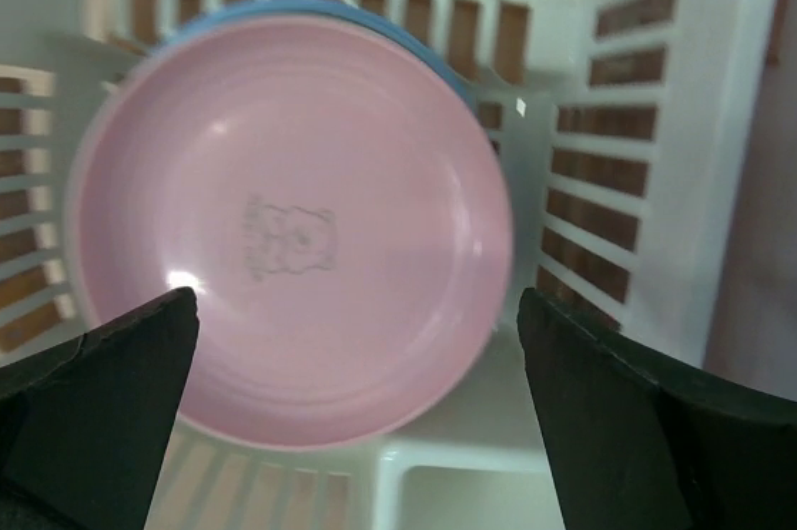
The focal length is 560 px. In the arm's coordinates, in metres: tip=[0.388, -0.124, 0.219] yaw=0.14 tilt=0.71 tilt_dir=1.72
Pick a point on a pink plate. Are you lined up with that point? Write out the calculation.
Pink plate: pixel (283, 167)
Where the gripper would land, going straight down: (370, 226)
Gap right in the picture ≈ -0.042 m
Gap up in the picture ≈ 0.028 m
Picture right, in the arm's axes = (cos(yaw), sin(yaw)) = (cos(0.14), sin(0.14)) = (0.990, 0.140)
Picture up, in the arm's axes = (-sin(yaw), cos(yaw)) = (-0.140, 0.990)
Move = gap right × picture right + gap up × picture up = -0.042 × (0.990, 0.140) + 0.028 × (-0.140, 0.990) = (-0.045, 0.022) m
New position = tip + move = (0.388, -0.124) + (-0.045, 0.022) = (0.343, -0.102) m
Length of the move = √((-0.045)² + 0.022²) = 0.050 m
Lined up (within 0.02 m)? 0.050 ≥ 0.02, so no
